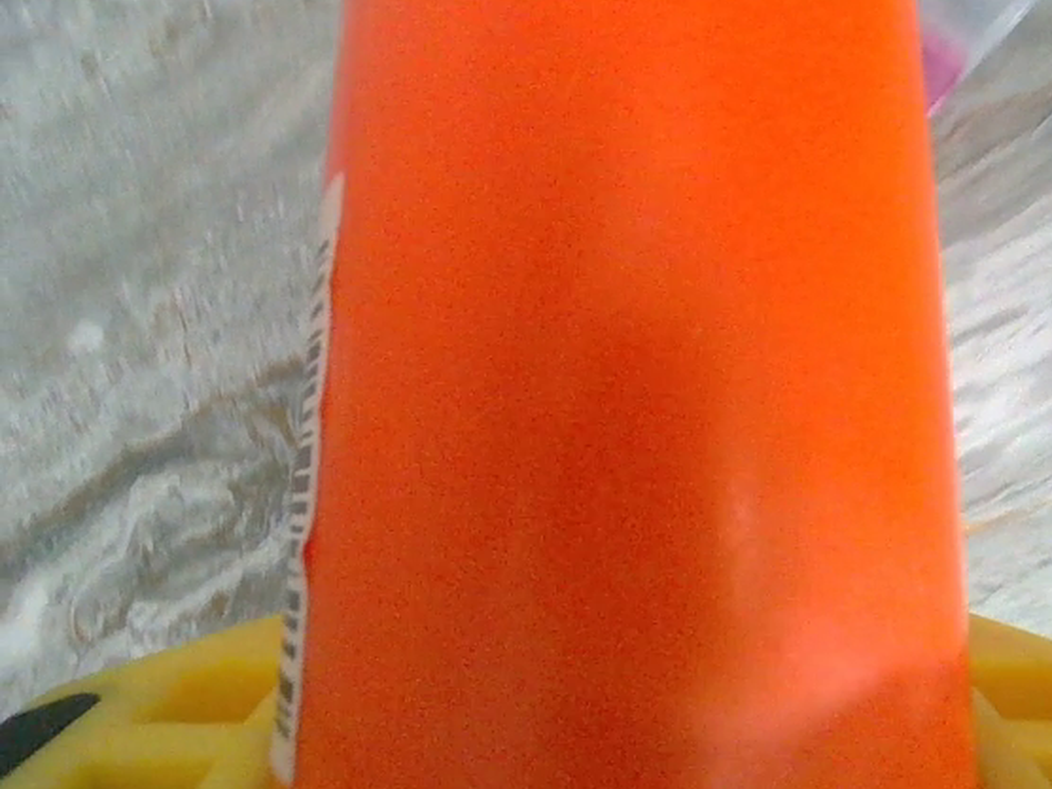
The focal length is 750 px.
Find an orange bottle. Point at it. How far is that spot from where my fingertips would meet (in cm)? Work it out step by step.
Where the fingertips would meet: at (625, 626), depth ≈ 9.3 cm
Orange bottle: at (625, 366), depth ≈ 5.3 cm
Forward = object depth − fingertip depth = 5.3 − 9.3 = -4.0 cm
Right of the fingertips ≈ -0.1 cm
Down from the fingertips ≈ -3.4 cm
Distance = √(forward² + right² + down²) = √((-4.0)² + (-0.1)² + (-3.4)²) = 5.3 cm
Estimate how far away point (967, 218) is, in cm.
17.9
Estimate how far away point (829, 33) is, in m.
0.060
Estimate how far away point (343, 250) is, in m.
0.062
